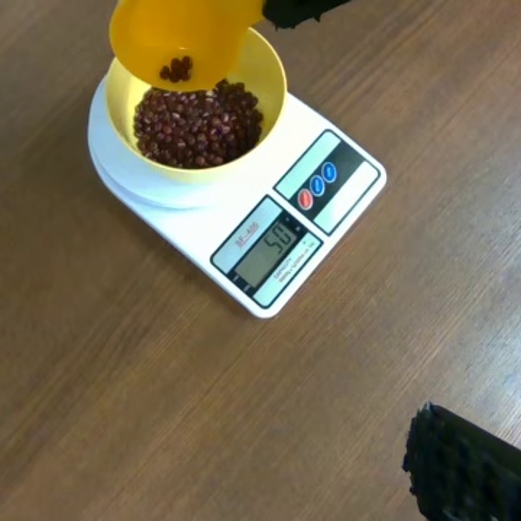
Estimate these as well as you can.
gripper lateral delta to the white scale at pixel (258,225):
Right by 1.7 inches
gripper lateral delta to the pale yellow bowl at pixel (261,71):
Right by 1.7 inches
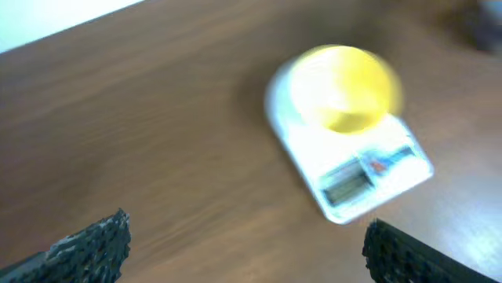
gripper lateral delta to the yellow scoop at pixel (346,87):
Right by 5.1 inches
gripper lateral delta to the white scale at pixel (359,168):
Right by 5.6 inches
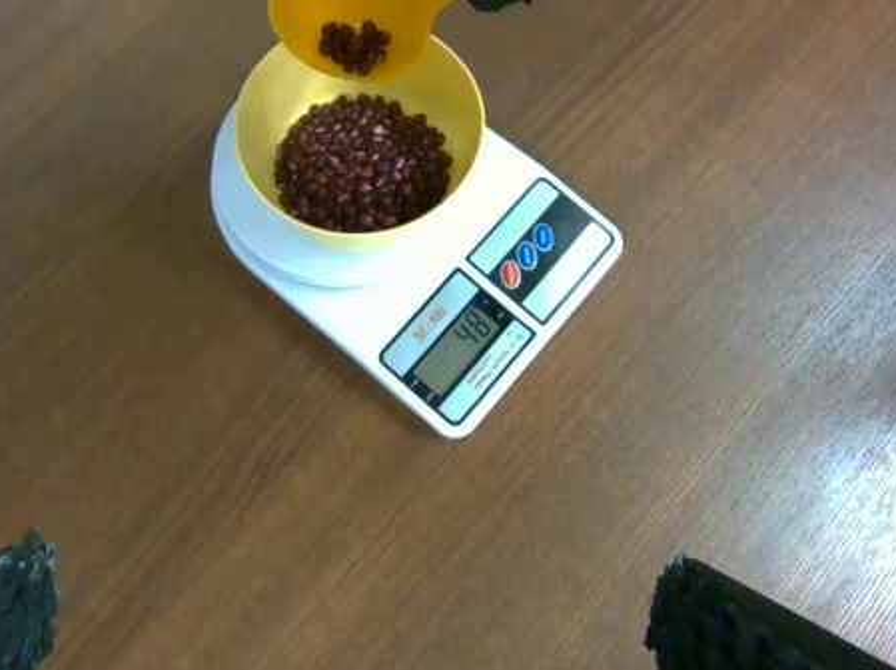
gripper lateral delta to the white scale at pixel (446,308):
Right by 1.7 inches
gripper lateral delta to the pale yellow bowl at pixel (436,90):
Right by 1.5 inches
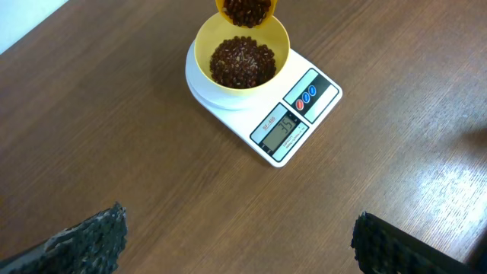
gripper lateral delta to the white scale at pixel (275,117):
Right by 1.7 inches
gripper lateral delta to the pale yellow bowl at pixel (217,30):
Left by 1.4 inches
